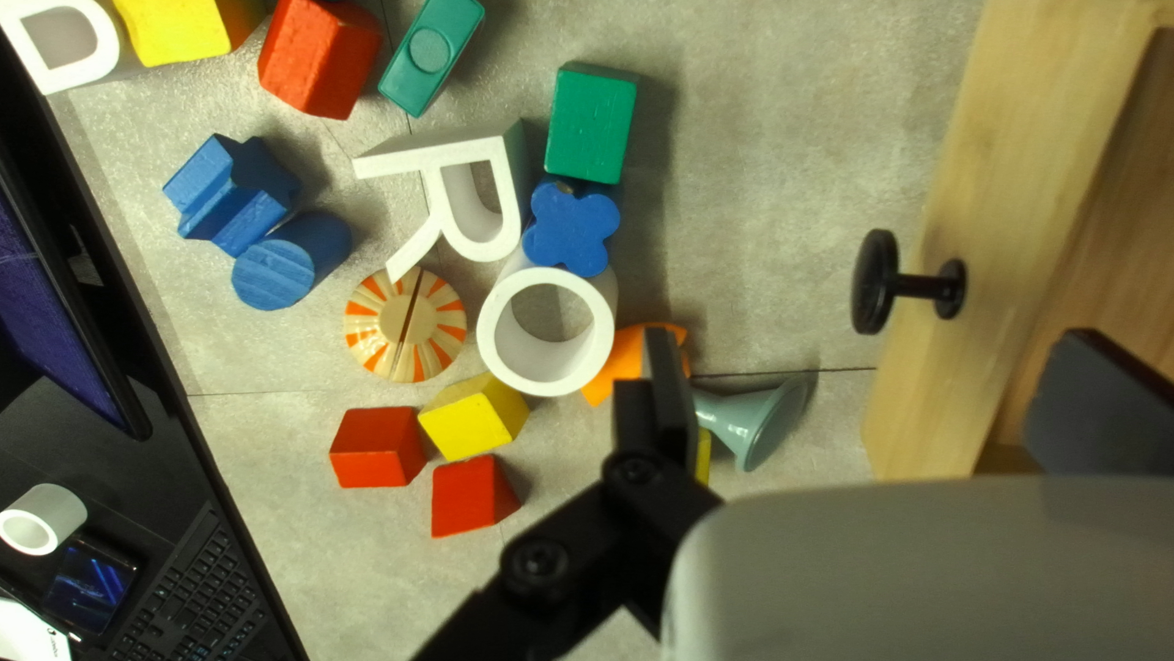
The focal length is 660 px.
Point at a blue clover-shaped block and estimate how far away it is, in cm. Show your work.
Location: (572, 228)
Opposite edges: (534, 219), (605, 238)
Apparent size = √((605 − 534)² + (238 − 219)²) = 73 px
Actual size ≈ 3.0 cm
Depth = focal length × actual size / apparent size = 660 × 3.0 / 73 = 27.1 cm
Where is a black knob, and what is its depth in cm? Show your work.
Location: (876, 281)
Opposite edges: (852, 279), (965, 292)
Apparent size = √((965 − 852)² + (292 − 279)²) = 114 px
Actual size ≈ 3.1 cm
Depth = focal length × actual size / apparent size = 660 × 3.1 / 114 = 17.9 cm
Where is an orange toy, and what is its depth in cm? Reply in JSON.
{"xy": [625, 361], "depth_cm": 31.4}
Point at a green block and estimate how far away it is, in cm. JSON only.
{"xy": [591, 123], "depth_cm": 25.5}
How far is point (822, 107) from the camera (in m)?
0.28
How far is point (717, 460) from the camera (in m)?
0.37
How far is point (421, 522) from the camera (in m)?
0.41
